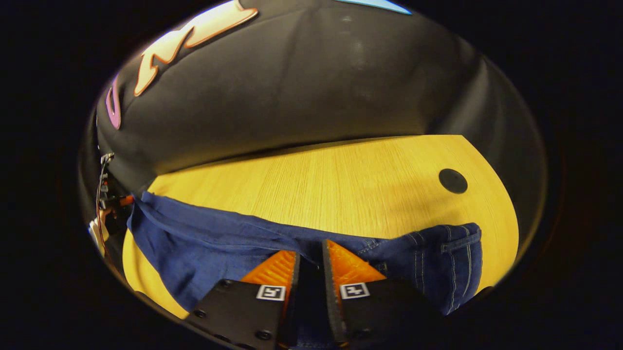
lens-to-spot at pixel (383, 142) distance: 28.7 cm
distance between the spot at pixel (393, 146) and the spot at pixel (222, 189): 35.2 cm
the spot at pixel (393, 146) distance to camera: 27.1 cm
